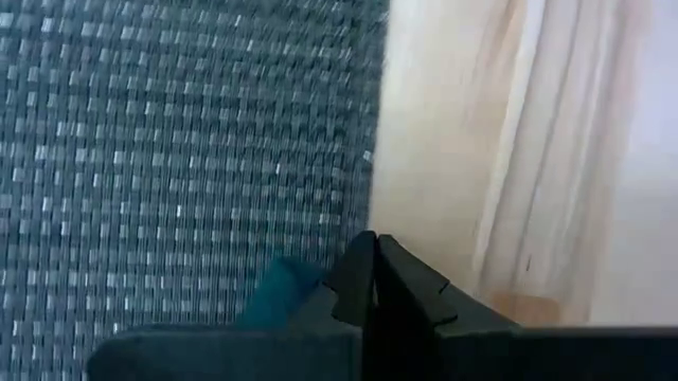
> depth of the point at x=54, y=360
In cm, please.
9.9 cm
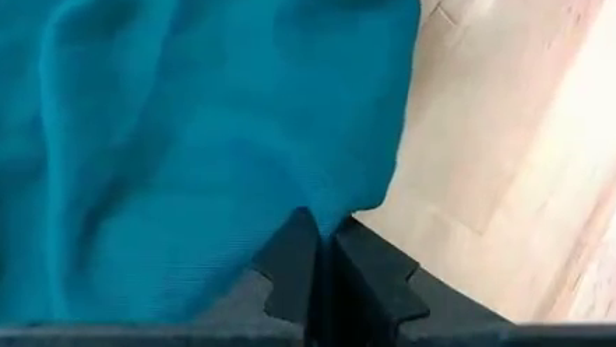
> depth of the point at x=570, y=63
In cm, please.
22.8 cm
